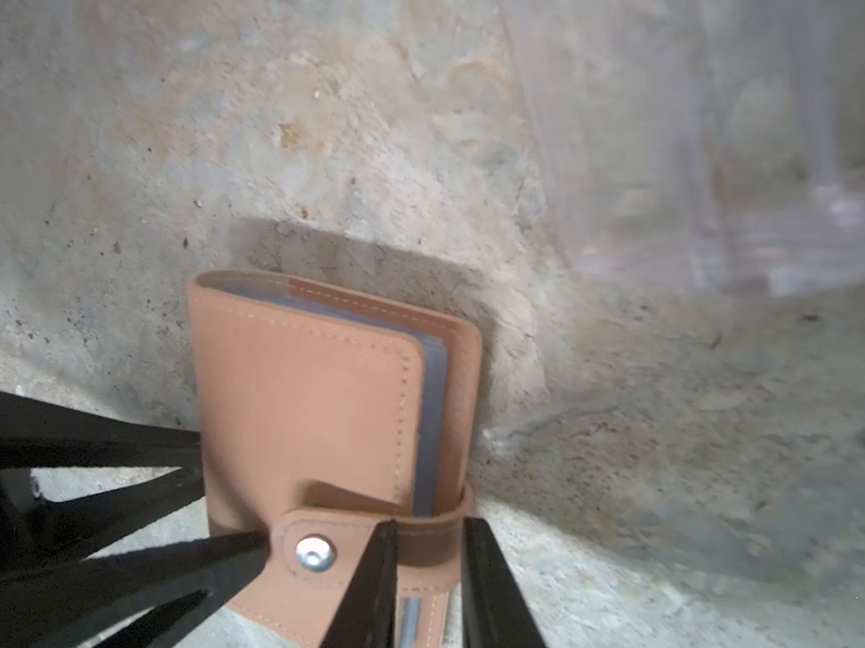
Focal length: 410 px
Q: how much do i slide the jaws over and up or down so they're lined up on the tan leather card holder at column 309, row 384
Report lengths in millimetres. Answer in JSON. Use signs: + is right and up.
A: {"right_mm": -30, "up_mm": 23}
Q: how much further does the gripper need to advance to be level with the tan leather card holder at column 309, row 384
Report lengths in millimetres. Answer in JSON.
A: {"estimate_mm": 27}
